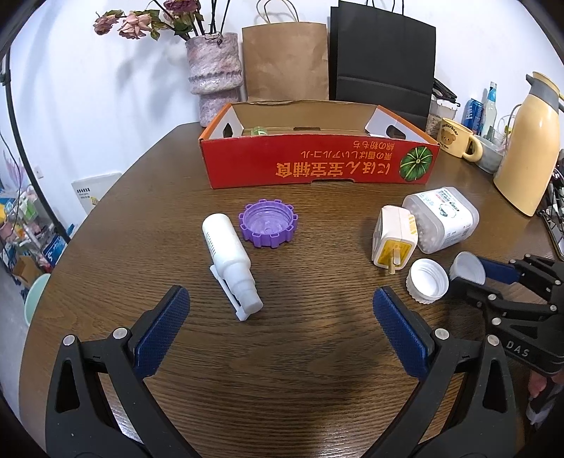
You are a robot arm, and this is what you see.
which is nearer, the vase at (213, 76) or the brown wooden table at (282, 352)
brown wooden table
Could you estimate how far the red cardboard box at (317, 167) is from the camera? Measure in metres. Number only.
0.258
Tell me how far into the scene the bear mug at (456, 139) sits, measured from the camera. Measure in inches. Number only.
14.4
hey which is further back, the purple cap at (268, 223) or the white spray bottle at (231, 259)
purple cap
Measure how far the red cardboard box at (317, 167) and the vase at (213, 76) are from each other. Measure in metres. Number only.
0.337
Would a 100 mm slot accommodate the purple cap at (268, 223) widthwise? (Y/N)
Y.
